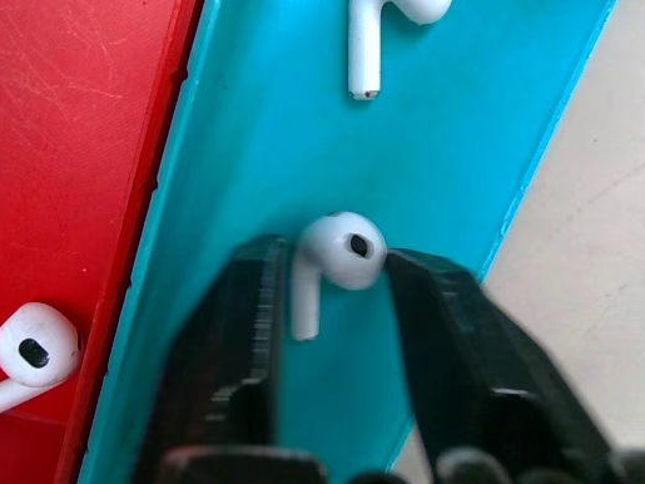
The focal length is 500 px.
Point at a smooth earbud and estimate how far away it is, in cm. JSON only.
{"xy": [332, 260], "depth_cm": 9.3}
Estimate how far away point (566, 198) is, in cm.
11.7
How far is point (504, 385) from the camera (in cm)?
6.3
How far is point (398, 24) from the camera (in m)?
0.097
